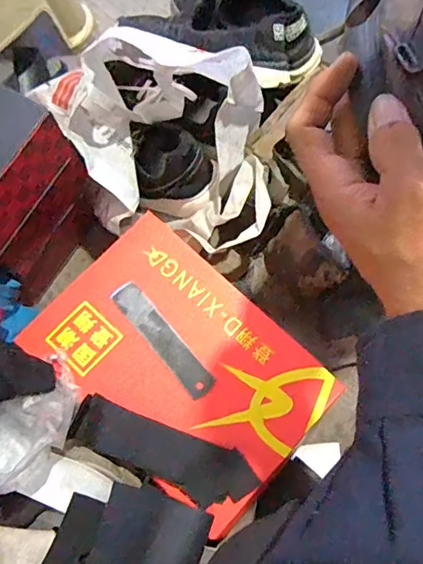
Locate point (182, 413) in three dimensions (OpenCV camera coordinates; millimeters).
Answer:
(-29, 148, 520)

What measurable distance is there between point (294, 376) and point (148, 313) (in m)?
0.18

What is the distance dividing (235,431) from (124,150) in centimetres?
36.9

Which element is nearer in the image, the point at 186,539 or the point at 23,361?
the point at 186,539

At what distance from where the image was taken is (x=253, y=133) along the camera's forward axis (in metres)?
0.70

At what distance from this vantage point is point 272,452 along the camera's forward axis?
0.51 meters

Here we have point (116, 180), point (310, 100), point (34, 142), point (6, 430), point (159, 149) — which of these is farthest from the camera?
point (159, 149)

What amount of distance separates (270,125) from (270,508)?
1.693 ft

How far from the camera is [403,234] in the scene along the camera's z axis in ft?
0.72

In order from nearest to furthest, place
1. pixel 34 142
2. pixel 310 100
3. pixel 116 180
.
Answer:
pixel 310 100
pixel 34 142
pixel 116 180

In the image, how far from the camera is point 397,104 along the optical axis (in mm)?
253

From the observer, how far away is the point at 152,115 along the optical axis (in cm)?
67.3

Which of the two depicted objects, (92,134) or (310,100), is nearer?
(310,100)

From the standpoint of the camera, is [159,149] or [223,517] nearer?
[223,517]

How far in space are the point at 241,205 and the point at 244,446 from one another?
0.986 ft

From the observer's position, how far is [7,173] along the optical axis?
50.8 cm

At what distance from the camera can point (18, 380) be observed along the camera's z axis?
0.51 m

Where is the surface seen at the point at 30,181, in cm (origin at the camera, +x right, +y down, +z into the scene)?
(-18.6, -10.1, 53.1)

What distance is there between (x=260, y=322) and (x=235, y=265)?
0.564ft

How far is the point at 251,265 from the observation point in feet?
2.33

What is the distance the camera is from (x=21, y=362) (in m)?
0.52

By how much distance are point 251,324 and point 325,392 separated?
0.380 ft

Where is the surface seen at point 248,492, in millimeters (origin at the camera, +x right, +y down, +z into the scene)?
(42, 228, 491)
